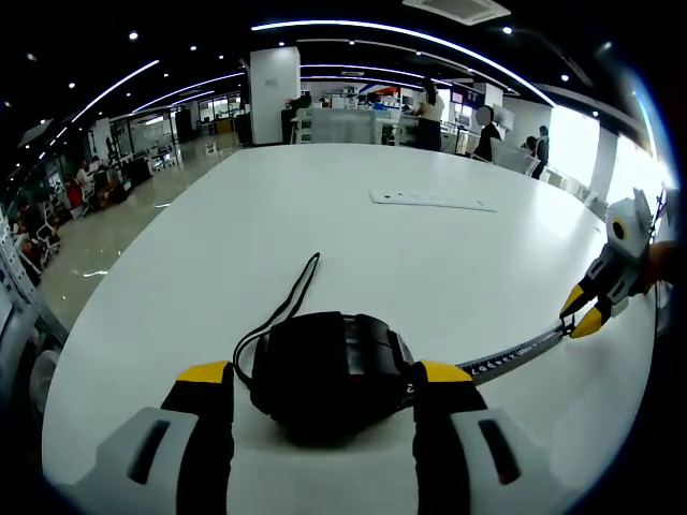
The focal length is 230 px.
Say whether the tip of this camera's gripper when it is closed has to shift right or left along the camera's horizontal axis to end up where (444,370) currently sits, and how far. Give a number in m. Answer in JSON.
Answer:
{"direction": "right", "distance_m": 0.050}

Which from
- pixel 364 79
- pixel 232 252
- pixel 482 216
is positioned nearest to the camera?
pixel 232 252

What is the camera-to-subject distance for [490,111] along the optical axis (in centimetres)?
198.6

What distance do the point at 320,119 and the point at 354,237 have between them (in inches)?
55.02

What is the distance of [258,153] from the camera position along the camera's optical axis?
2.376 feet

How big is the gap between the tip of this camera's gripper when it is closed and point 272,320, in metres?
0.093

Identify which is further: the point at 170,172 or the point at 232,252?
the point at 170,172

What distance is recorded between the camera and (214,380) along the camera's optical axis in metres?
0.074

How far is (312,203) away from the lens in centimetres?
37.8

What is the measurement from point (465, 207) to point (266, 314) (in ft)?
1.356

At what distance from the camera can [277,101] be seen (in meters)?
3.990

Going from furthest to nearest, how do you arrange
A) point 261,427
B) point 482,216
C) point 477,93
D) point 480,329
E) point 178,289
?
1. point 477,93
2. point 482,216
3. point 178,289
4. point 480,329
5. point 261,427

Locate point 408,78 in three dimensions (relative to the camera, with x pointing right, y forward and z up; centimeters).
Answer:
(205.0, 440.3, 489.6)

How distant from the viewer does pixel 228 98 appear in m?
4.304

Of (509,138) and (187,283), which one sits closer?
(187,283)

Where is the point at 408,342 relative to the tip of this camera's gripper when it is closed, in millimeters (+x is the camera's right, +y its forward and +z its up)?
(61, 61, -11)

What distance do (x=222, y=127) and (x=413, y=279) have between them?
6.415 m

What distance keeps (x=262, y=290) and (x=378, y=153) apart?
676 millimetres

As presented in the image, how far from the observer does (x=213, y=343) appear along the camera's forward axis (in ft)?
0.556

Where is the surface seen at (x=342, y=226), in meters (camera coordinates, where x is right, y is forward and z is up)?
(0.015, 0.319, 0.048)

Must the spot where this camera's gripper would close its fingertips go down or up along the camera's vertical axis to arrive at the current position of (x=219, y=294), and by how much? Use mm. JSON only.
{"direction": "up", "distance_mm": 23}

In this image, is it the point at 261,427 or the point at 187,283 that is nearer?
the point at 261,427

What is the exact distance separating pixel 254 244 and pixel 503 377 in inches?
12.48

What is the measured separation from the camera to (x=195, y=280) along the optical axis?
229mm

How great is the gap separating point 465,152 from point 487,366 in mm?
4043

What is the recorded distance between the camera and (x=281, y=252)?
0.271m

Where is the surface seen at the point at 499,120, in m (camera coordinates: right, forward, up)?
(3.133, 2.757, 2.620)
